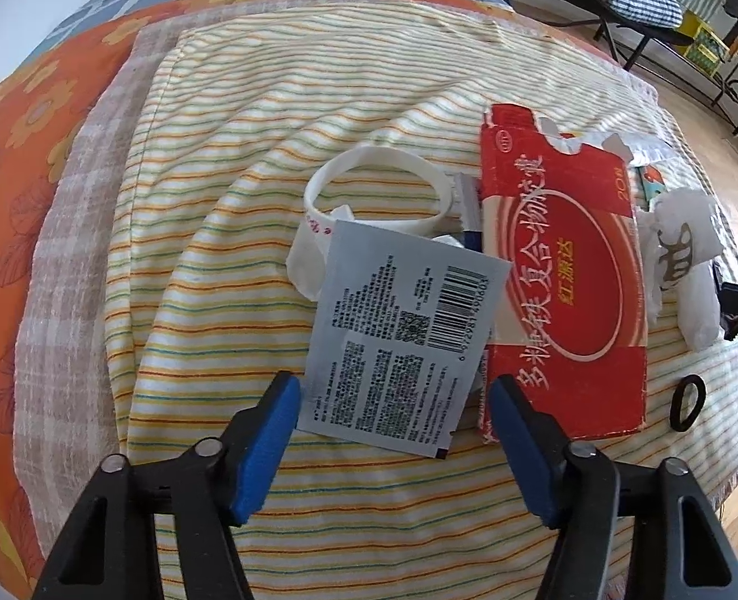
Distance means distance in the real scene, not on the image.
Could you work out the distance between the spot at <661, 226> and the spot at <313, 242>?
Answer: 0.173 metres
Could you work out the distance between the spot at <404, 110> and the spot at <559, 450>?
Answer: 0.193 metres
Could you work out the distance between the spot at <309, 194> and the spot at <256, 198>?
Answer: 0.028 metres
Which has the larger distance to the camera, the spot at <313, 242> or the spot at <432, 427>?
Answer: the spot at <313, 242>
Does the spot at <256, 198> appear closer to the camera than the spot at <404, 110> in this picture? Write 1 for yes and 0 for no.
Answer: 1
